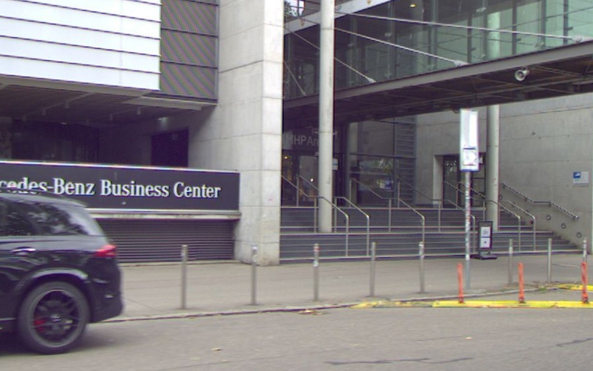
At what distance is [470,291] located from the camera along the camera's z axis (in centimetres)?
1452

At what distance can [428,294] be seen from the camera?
42.8 ft

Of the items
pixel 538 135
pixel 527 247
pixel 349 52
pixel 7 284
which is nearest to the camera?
pixel 7 284

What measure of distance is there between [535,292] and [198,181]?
835 centimetres

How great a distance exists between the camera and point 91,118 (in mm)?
25202

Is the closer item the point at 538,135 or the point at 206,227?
the point at 206,227

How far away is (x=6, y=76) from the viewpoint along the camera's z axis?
50.5ft

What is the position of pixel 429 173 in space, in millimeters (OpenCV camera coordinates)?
(5844, -491, 32812)

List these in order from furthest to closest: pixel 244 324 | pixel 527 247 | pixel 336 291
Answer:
pixel 527 247, pixel 336 291, pixel 244 324

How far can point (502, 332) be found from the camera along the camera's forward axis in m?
9.07

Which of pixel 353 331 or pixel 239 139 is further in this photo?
pixel 239 139

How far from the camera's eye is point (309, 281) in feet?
48.9

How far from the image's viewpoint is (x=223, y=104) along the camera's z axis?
1948cm

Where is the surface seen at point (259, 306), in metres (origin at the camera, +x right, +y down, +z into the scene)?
(-0.64, 1.94, 11.78)

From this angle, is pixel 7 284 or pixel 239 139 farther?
pixel 239 139

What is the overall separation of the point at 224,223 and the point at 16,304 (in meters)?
11.9

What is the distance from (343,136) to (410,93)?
18.9 ft

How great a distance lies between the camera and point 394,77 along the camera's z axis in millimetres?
21377

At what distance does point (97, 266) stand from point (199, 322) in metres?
2.22

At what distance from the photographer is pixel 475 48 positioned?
65.2 feet

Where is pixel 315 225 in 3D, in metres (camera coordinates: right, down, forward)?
(0.53, 1.18, 21.67)

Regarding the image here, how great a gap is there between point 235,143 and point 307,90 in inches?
252

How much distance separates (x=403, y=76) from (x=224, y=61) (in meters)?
5.32
